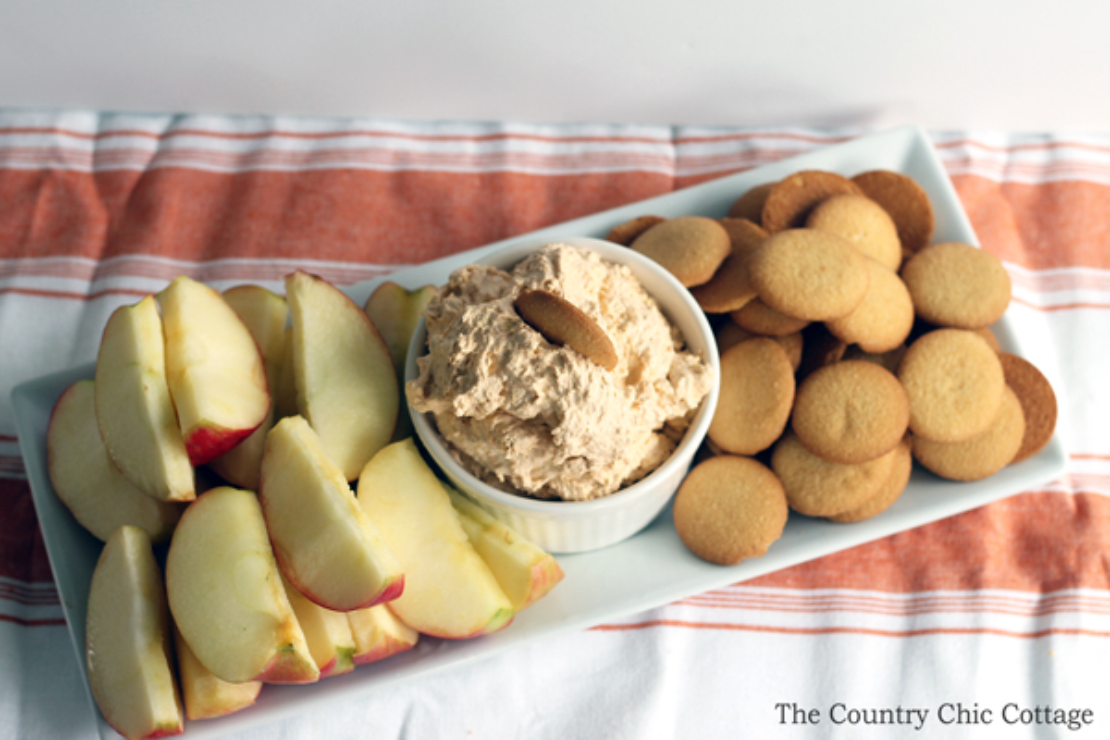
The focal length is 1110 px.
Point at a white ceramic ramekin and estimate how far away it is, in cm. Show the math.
Position in the image: (624, 502)
Edges: (535, 542), (657, 265)
Size in pixels = sqrt((657 - 535)^2 + (542 - 265)^2) = 303 px
Physical size: about 9.8 cm
Distance from the camera = focal length * physical size / size in pixels = 1110 * 9.8 / 303 = 35.9 cm
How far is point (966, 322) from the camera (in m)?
0.399
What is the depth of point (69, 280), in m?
0.468
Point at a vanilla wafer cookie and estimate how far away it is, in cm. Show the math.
Position in the image: (809, 274)
Edges: (750, 263), (866, 285)
Size in pixels = sqrt((866 - 750)^2 + (285 - 263)^2) = 118 px
Physical size: about 4.0 cm
Distance from the camera = focal length * physical size / size in pixels = 1110 * 4.0 / 118 = 37.6 cm
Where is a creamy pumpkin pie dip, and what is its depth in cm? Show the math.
Position in the image: (554, 385)
Edges: (428, 348), (694, 411)
Size in pixels = sqrt((694 - 428)^2 + (411 - 348)^2) = 273 px
Physical size: about 8.2 cm
Distance from the camera = focal length * physical size / size in pixels = 1110 * 8.2 / 273 = 33.3 cm
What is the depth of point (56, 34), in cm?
44.7
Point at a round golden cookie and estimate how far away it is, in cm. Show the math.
Position in the image: (826, 480)
Edges: (772, 467), (881, 487)
Size in pixels = sqrt((881 - 772)^2 + (487 - 467)^2) = 111 px
Physical size: about 3.8 cm
Distance from the camera = focal length * physical size / size in pixels = 1110 * 3.8 / 111 = 38.0 cm
